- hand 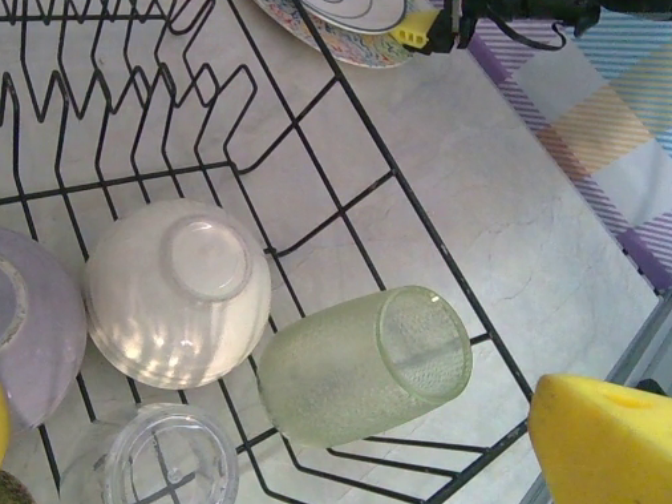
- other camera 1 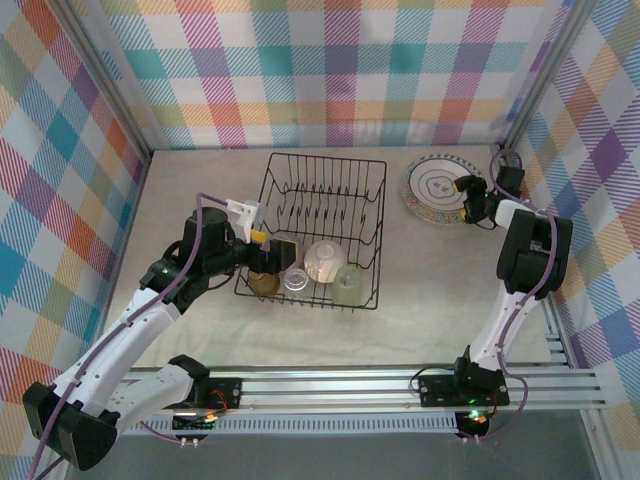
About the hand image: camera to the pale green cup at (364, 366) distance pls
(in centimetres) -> 24.6 cm.
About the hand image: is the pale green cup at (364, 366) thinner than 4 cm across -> No.
